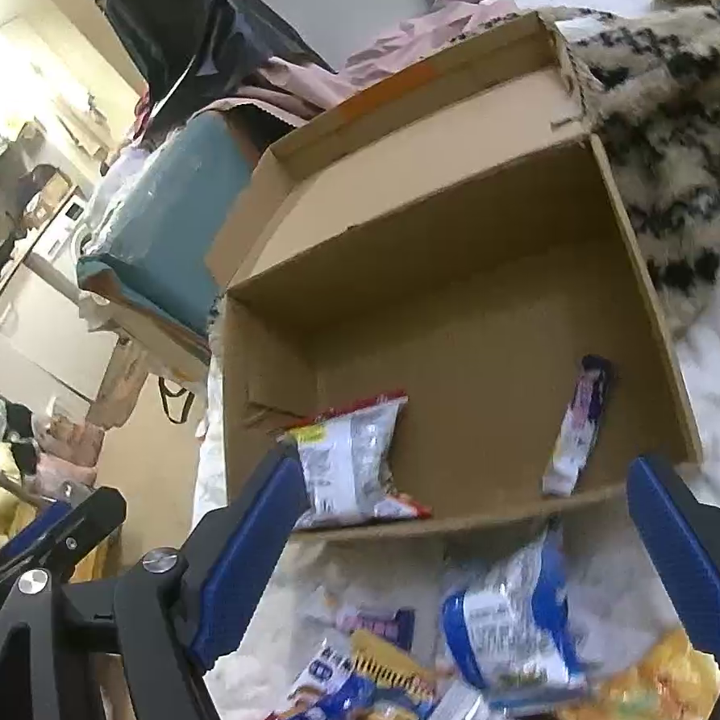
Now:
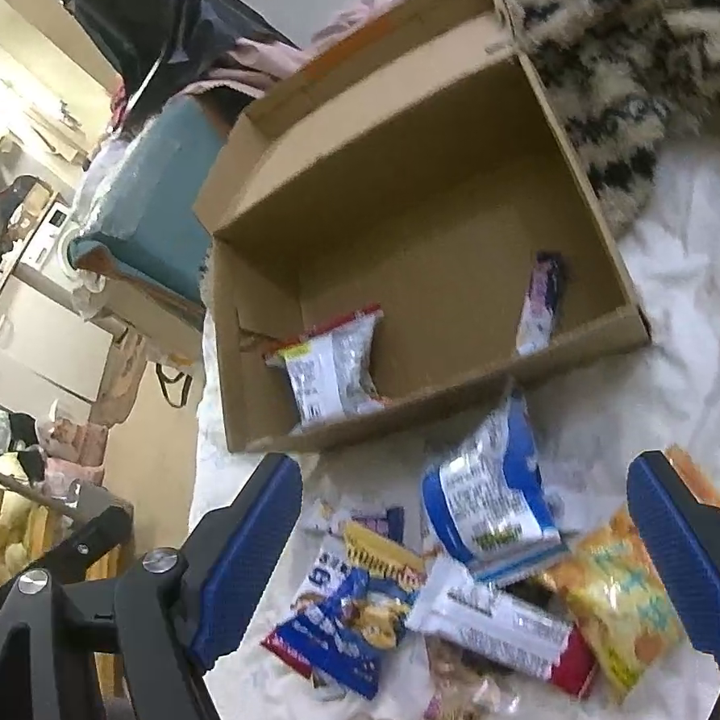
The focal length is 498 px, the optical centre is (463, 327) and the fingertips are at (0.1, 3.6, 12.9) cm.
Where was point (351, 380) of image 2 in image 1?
[369, 477]
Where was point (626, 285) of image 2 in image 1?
[684, 409]
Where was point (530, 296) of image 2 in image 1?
[573, 406]
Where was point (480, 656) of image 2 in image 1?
out of view
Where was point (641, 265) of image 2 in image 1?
[693, 380]
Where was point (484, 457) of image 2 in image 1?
[513, 595]
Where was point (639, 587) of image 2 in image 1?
out of view
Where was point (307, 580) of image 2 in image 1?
[307, 672]
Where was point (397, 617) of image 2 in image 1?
out of view
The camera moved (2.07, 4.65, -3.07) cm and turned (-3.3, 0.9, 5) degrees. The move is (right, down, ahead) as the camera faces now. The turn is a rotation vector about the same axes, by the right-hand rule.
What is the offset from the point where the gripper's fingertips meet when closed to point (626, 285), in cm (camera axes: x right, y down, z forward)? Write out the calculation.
In image 1: (684, 409)
Lens distortion: too large to triangulate
Depth by eye ≈ 22.3 cm
Right of the camera ≈ 7.6 cm
Down from the camera ≈ -2.0 cm
From the fingertips = (right, down, depth) - fingertips = (7.6, -2.0, 22.3) - (0.1, 3.6, 12.9) = (7.5, -5.6, 9.4) cm
Is that point where the fingertips would close? no
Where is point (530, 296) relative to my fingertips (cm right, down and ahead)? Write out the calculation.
In image 1: (573, 406)
Lens distortion: small
Without the rotation = (573, 406) rotated by (3.3, -0.9, -5) degrees = (569, 367)
Shift in y = 367 - 296 = 71 px
Pixels from centre = 367 - 327 = 40 px
Depth = (focal length × move down - pixels from centre × move ahead) / shift = (498 × 4.65 - 40 × (-3.07)) / 71 = (2315.7 - (-122.8)) / 71 = 2438.5 / 71 = 34.3 cm
Right of the camera = (x - centre x) × depth / focal length = (530 - 463) × 34.3 / 498 = 4.6 cm
Down from the camera = (y - centre y) × depth / focal length = (296 - 327) × 34.3 / 498 = -2.1 cm
From the fingertips = (right, down, depth) - fingertips = (4.6, -2.1, 34.3) - (0.1, 3.6, 12.9) = (4.5, -5.7, 21.4) cm
Is that point where the fingertips would close? no
